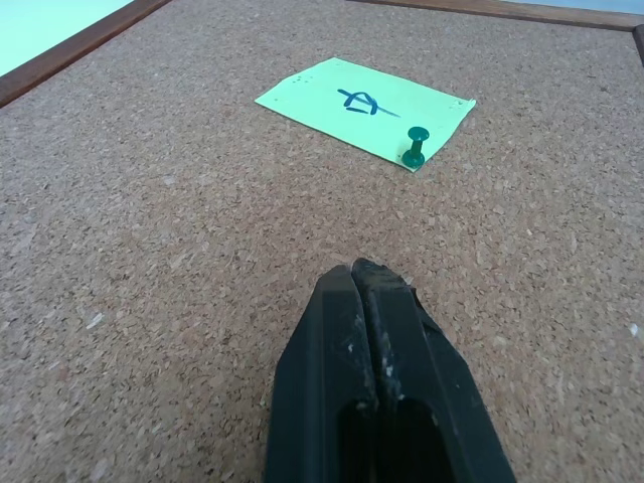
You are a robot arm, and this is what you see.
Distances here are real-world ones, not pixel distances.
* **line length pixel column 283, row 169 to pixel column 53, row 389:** 9.1 centimeters
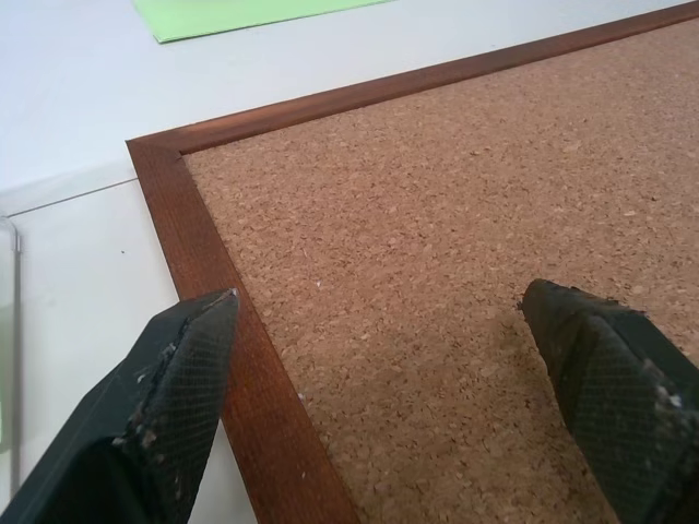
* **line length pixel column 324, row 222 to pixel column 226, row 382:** 6.4 centimeters
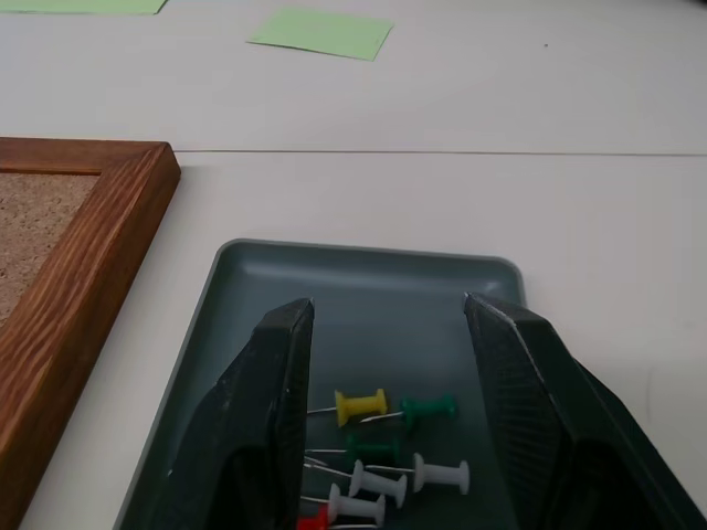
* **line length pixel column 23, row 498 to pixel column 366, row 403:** 8.4 centimeters
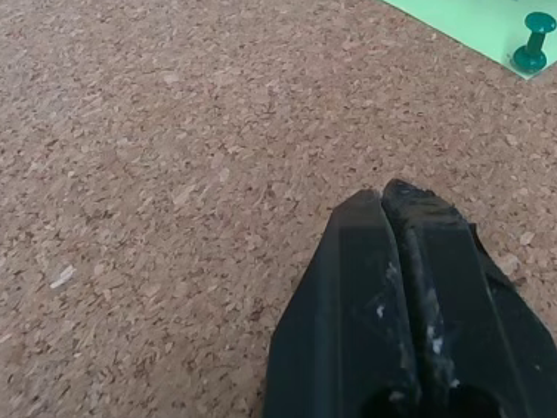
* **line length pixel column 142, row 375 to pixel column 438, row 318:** 5.1 centimeters
